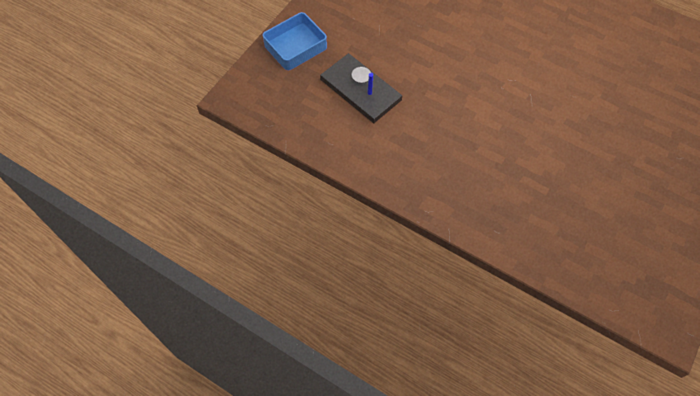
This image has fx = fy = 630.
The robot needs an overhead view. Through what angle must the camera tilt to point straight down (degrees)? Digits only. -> 28
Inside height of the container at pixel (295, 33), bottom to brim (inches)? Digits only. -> 1.1
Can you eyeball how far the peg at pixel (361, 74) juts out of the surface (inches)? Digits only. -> 0.4
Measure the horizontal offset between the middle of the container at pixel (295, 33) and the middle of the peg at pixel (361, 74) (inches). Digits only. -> 6.2
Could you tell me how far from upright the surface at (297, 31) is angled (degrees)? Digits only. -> 89
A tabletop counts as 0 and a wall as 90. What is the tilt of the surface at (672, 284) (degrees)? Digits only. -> 0
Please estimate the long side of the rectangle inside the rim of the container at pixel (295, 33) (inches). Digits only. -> 3.7
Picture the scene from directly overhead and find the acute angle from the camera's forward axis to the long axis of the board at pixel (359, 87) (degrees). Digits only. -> 45
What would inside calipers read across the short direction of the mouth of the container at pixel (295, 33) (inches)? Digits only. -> 3.2
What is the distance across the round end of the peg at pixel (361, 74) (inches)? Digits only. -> 1.4
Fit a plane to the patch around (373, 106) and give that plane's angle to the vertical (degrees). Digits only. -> 90
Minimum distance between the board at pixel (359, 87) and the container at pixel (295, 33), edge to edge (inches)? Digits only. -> 1.8
